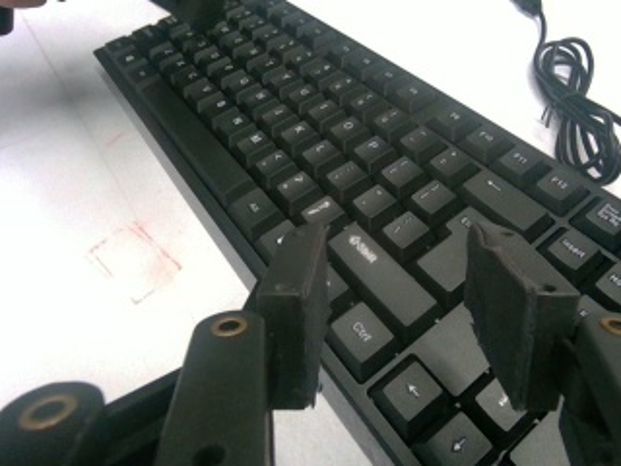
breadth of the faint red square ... 1 in
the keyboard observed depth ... 8 in
